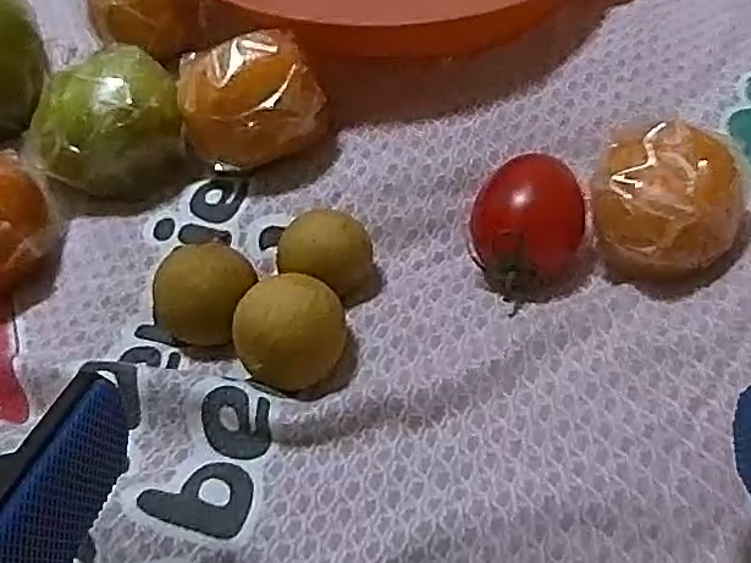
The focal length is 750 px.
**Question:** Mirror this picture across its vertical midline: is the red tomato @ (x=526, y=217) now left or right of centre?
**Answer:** Left

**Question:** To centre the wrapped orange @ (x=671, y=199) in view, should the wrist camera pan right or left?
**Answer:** Right

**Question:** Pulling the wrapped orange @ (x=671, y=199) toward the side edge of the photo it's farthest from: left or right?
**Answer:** Left

